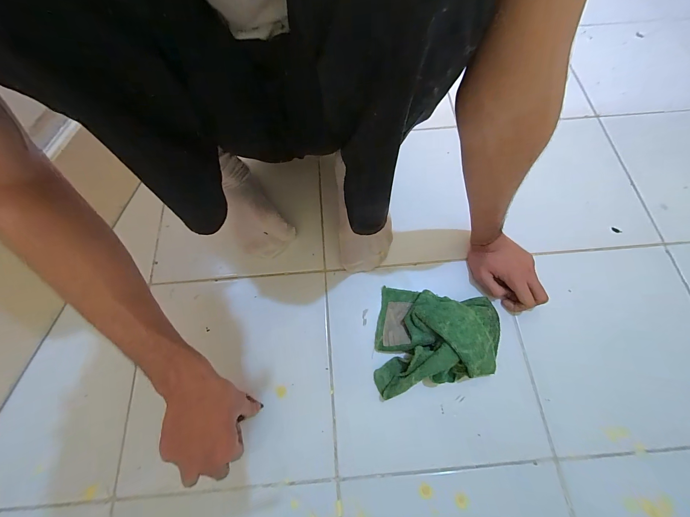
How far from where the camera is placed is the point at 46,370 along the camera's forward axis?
445 millimetres

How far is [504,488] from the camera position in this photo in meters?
0.386

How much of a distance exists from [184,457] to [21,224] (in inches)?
10.70

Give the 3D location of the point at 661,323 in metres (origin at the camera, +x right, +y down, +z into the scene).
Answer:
(0.546, 0.112, 0.508)

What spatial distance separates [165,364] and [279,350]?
179 mm

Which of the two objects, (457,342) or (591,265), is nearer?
(457,342)

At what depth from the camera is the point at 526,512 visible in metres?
0.375

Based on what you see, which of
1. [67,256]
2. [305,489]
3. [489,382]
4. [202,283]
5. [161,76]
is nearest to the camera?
[67,256]

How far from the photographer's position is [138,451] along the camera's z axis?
0.415 meters

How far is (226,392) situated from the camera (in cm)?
34.3

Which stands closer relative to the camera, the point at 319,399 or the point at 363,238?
the point at 319,399

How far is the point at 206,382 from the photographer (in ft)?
1.065

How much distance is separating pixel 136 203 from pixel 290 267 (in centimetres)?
32.7

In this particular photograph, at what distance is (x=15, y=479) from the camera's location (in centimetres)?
40.3

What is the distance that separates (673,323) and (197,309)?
2.600 feet

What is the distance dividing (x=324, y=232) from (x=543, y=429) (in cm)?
43.9

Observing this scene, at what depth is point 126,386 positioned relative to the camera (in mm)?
443

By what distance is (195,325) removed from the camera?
472mm

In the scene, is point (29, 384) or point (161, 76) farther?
point (29, 384)

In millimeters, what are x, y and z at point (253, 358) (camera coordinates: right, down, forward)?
(-140, 153, 449)

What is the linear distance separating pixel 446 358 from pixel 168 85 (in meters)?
0.477

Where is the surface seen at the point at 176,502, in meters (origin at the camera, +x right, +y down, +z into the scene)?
(-0.223, 0.324, 0.391)

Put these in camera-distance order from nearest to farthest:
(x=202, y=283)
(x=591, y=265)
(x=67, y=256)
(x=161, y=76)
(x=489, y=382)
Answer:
(x=67, y=256) < (x=161, y=76) < (x=489, y=382) < (x=202, y=283) < (x=591, y=265)
